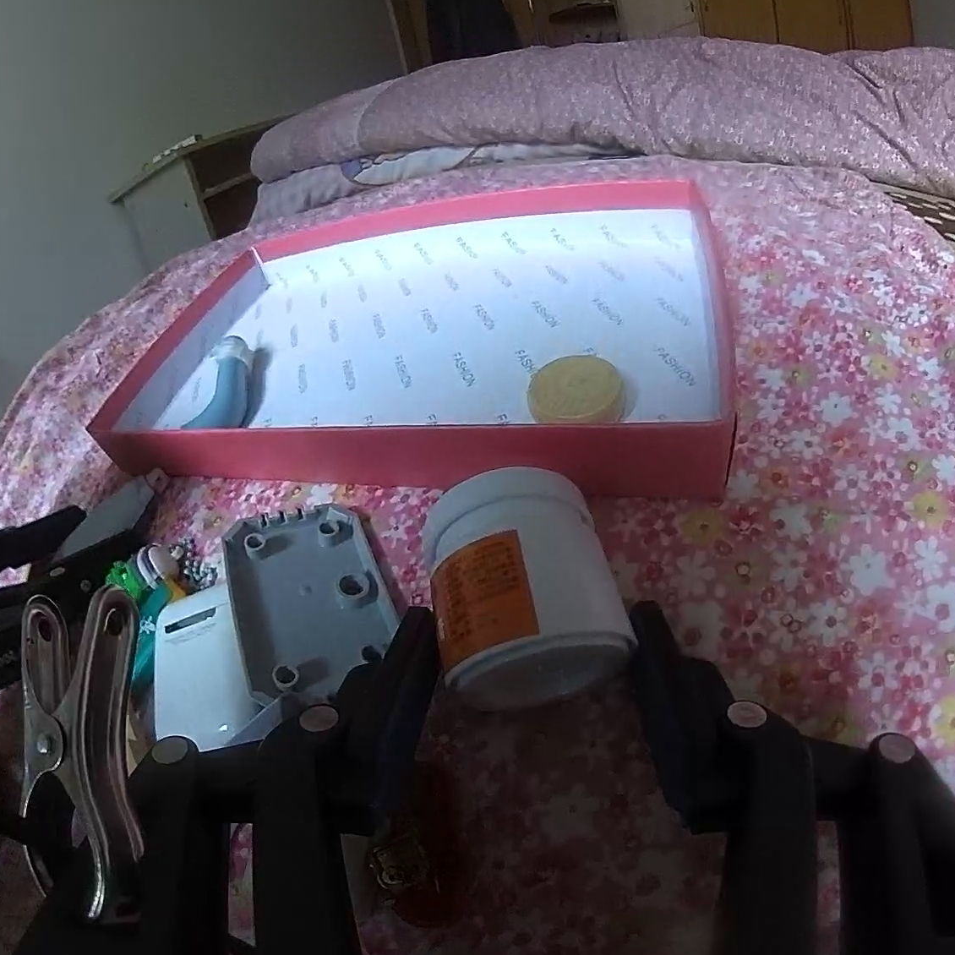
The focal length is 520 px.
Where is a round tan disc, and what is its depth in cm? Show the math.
Location: (575, 388)
Endpoints: (528, 390), (624, 390)
Span in the image = 624 − 528 = 96 px
Real span ≈ 3.2 cm
Distance = focal length × real span / span in the image = 520 × 3.2 / 96 = 17.3 cm
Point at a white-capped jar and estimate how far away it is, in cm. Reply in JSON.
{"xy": [532, 624], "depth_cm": 9.5}
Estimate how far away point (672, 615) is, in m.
0.124
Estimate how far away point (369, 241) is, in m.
0.276
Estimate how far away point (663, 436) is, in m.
0.125
